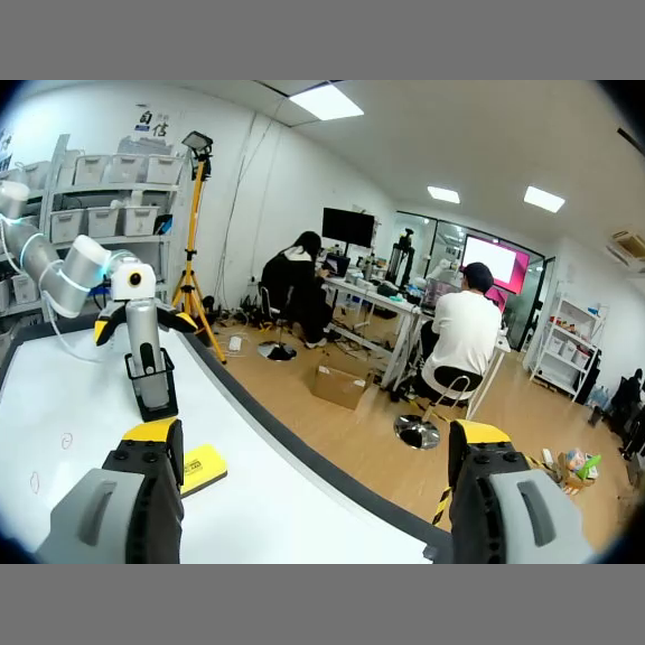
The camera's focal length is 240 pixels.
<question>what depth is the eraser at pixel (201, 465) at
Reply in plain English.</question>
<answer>About 0.8 feet from the camera.</answer>
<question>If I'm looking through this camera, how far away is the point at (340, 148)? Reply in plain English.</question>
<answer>Its depth is about 10.2 feet.</answer>
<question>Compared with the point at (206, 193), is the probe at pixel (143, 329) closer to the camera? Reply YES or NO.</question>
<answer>YES</answer>
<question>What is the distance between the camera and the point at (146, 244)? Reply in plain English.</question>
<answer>Estimated at 5.5 feet.</answer>
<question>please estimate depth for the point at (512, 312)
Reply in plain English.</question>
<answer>That's 13.8 feet.</answer>
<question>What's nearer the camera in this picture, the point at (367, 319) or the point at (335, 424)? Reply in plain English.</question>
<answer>The point at (335, 424) is closest.</answer>
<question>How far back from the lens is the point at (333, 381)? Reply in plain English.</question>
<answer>Around 5.3 feet.</answer>
